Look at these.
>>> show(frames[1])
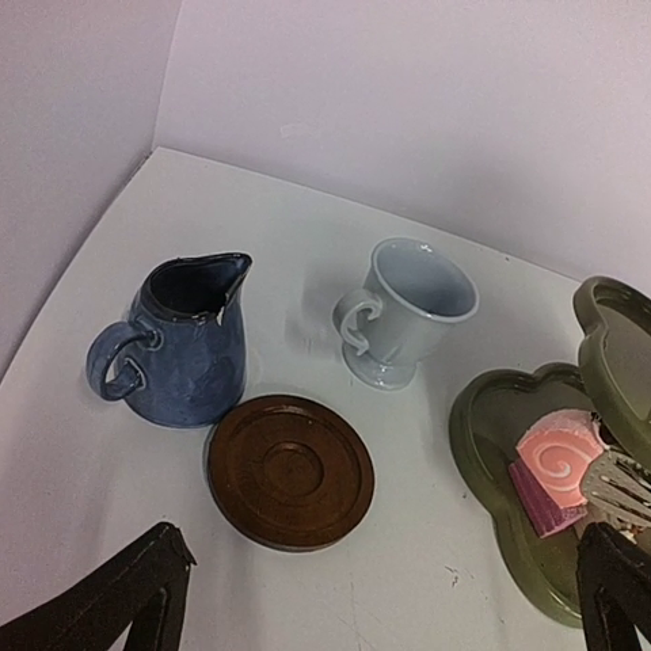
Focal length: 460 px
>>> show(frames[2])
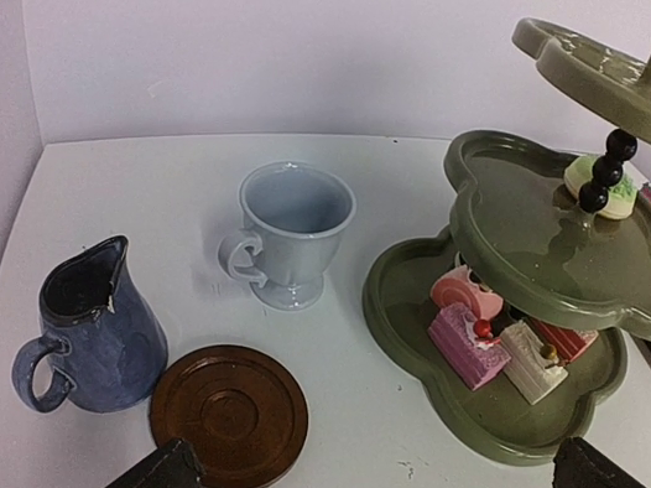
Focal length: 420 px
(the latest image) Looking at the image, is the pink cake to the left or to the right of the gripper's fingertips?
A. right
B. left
A. right
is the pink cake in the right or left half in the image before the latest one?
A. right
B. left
A. right
